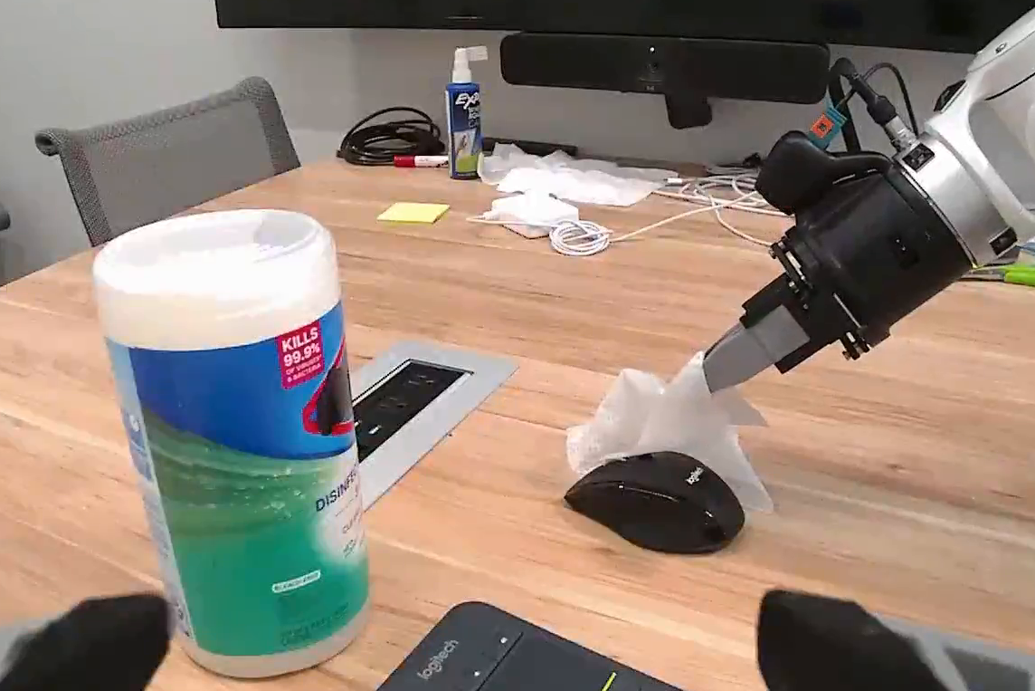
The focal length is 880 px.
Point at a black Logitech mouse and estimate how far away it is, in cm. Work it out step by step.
Location: (658, 501)
Endpoints: (602, 465), (731, 540)
Size in pixels = √((731 − 602)² + (540 − 465)²) = 149 px
Real size ≈ 8.7 cm
Distance = focal length × real size / size in pixels = 880 × 8.7 / 149 = 51.4 cm
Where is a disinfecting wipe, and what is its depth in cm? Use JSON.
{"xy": [223, 301], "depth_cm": 34.6}
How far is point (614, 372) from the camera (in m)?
0.730
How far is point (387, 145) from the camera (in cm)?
148.1
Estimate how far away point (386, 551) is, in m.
0.526
